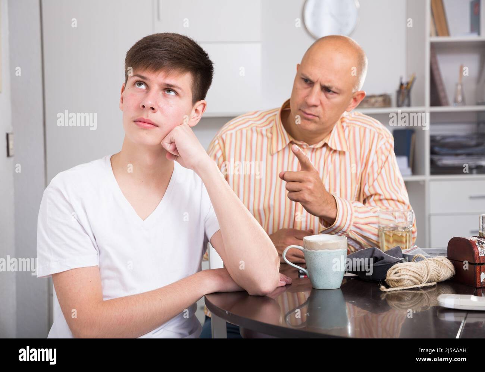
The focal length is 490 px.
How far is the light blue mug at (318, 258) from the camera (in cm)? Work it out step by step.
Edge pixels: (282, 256), (346, 256)
Actual span: about 14.3 cm
Span in pixels = 346 - 282 = 64 px
Distance from the camera = focal length * actual span / span in pixels = 490 * 14.3 / 64 = 109.5 cm
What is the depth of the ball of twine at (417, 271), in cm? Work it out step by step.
Edge pixels: (381, 285), (455, 273)
Actual span: about 16.8 cm
Span in pixels = sqrt((455 - 381)^2 + (285 - 273)^2) = 75 px
Distance from the camera = focal length * actual span / span in pixels = 490 * 16.8 / 75 = 109.8 cm
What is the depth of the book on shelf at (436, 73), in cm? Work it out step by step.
Edge pixels: (434, 48), (434, 106)
Actual span: about 36.4 cm
Span in pixels = 106 - 48 = 58 px
Distance from the camera = focal length * actual span / span in pixels = 490 * 36.4 / 58 = 307.5 cm
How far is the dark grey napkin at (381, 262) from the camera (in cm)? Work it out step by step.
Edge pixels: (346, 259), (414, 256)
Actual span: about 15.7 cm
Span in pixels = sqrt((414 - 346)^2 + (259 - 256)^2) = 68 px
Distance from the camera = focal length * actual span / span in pixels = 490 * 15.7 / 68 = 113.1 cm
